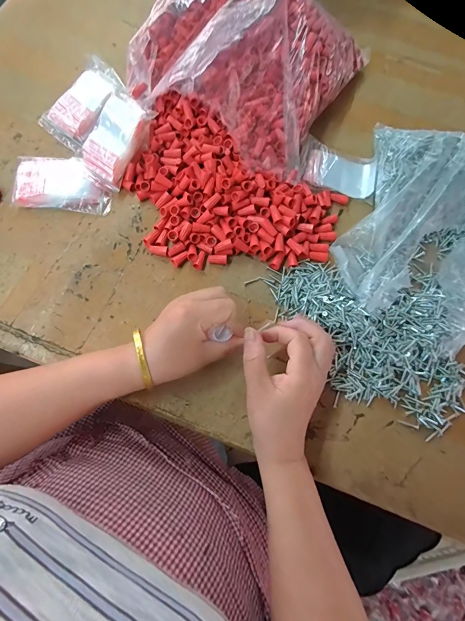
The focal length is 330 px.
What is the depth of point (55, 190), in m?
0.41
